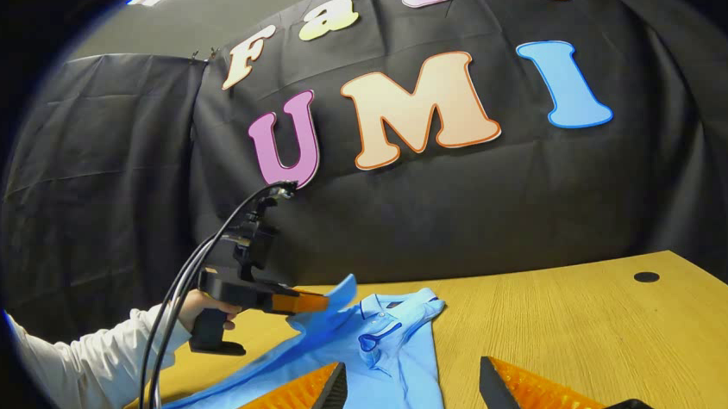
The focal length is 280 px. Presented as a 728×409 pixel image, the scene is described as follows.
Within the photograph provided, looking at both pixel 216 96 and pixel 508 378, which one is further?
pixel 216 96

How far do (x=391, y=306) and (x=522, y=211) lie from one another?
1.231ft

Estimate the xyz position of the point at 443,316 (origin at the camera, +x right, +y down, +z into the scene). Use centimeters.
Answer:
(13.5, 21.9, 42.3)

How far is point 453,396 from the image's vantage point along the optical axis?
212 millimetres

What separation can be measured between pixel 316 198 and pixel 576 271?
69.2 centimetres

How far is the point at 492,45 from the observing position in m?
0.55

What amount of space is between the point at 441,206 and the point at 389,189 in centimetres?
13.6

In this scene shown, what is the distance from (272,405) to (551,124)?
0.69 m

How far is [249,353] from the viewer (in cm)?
41.1

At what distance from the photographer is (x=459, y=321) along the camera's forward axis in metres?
0.39

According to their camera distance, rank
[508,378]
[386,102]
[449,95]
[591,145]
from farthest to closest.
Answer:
[386,102], [449,95], [591,145], [508,378]

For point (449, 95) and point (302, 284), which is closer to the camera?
point (449, 95)

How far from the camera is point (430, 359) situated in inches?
11.45

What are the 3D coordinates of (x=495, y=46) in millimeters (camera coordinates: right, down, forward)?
(307, -489, 544)

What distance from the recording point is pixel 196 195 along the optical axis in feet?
3.28

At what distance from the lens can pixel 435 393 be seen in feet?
0.72

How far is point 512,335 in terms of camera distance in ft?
0.98
